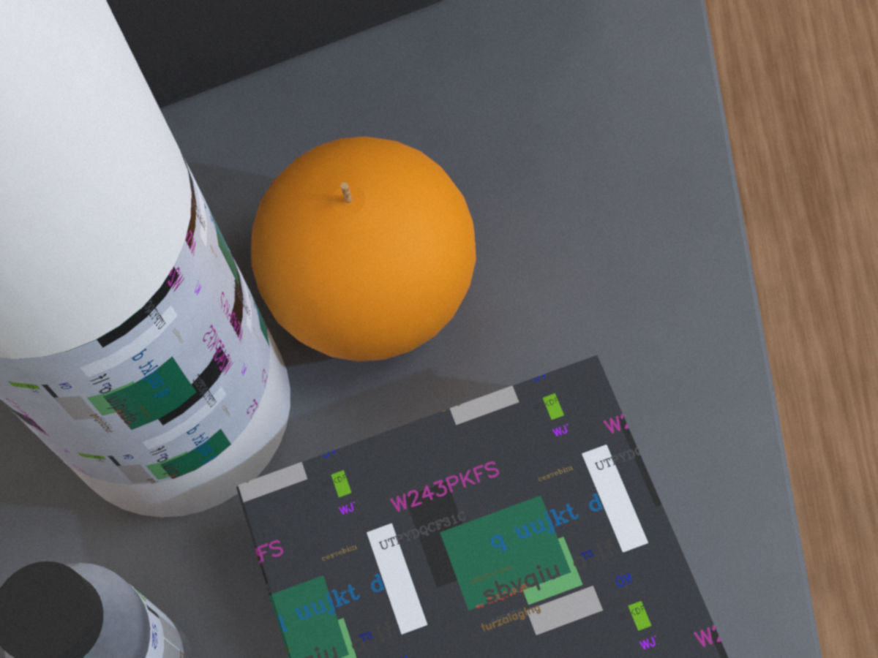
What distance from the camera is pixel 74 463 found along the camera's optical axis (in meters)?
0.506

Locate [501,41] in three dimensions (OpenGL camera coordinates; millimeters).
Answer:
(26, 120, -619)

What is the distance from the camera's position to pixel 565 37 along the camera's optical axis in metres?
0.617

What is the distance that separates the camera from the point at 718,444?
541 mm

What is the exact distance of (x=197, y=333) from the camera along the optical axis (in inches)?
17.61

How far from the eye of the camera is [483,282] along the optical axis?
575 millimetres

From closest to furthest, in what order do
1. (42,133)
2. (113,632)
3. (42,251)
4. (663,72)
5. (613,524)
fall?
(42,133) < (42,251) < (113,632) < (613,524) < (663,72)

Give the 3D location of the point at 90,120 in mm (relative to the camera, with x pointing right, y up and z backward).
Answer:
(-81, 48, -345)

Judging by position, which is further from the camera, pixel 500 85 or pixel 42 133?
pixel 500 85

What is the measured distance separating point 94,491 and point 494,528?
0.158 metres

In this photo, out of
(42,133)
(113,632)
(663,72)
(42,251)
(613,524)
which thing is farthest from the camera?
(663,72)

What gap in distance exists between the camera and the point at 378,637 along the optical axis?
48.8 cm

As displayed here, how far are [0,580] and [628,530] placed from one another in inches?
9.08

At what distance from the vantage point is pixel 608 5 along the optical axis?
62.1 cm

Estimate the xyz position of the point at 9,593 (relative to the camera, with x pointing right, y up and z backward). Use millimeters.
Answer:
(-127, -78, -441)

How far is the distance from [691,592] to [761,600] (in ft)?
0.147

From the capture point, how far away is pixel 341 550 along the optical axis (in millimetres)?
501

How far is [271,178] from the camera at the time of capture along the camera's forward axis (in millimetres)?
602

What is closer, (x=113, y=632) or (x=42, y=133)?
(x=42, y=133)

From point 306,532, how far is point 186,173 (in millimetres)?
142

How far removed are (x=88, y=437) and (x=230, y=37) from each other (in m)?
0.195

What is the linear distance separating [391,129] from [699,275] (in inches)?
5.45
